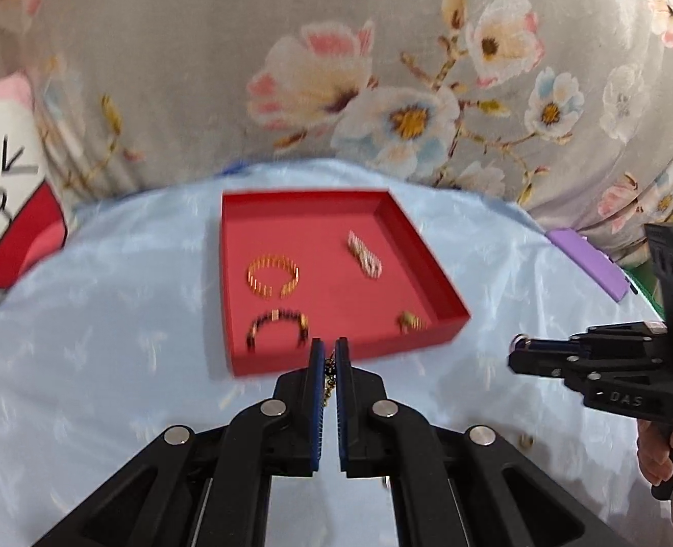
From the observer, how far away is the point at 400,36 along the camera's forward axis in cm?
34.7

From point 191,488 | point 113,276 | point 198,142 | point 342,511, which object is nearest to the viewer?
point 191,488

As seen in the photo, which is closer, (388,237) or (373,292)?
(373,292)

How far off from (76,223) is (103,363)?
0.947ft

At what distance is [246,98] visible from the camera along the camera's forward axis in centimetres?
39.0

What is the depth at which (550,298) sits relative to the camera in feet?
1.436

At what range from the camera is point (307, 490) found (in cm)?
19.6

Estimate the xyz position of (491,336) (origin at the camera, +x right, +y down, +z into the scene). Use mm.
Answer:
(193, 79, 353)

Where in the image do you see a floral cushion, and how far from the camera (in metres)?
[380, 87], 0.414 metres

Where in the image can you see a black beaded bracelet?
(278,327)

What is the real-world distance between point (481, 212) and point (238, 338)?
47.1cm

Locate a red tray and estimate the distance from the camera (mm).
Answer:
[248,370], 258 mm

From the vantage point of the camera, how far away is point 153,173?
435 mm

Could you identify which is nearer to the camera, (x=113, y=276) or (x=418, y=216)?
(x=113, y=276)

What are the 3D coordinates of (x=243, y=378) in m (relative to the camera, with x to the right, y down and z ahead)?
(-0.085, 0.096, 0.266)

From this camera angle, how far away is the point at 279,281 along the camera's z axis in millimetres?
359

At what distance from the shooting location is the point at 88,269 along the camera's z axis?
314mm

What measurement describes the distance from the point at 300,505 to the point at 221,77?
19.52 inches

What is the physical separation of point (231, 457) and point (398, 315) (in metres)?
0.315

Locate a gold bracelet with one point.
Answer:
(273, 274)

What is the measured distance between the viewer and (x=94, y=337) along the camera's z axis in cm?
25.7
